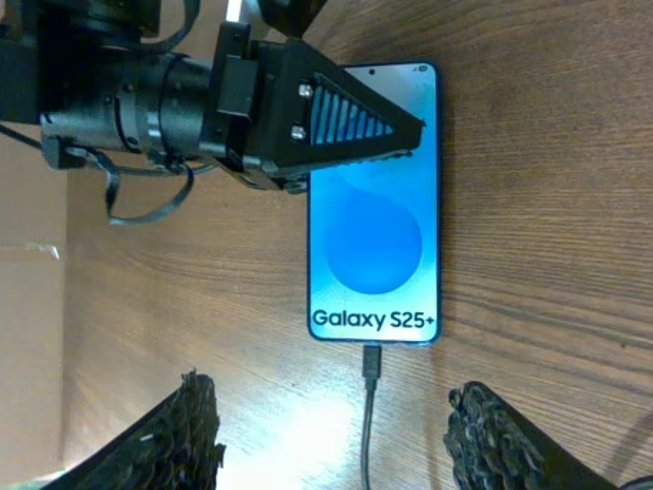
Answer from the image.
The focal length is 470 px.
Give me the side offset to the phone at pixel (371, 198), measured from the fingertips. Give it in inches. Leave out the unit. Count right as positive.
0.6
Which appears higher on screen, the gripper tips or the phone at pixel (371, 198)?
the phone at pixel (371, 198)
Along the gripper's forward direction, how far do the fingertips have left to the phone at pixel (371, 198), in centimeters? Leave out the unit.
18.0
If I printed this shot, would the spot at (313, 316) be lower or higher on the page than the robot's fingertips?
higher
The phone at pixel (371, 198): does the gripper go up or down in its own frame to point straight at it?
down
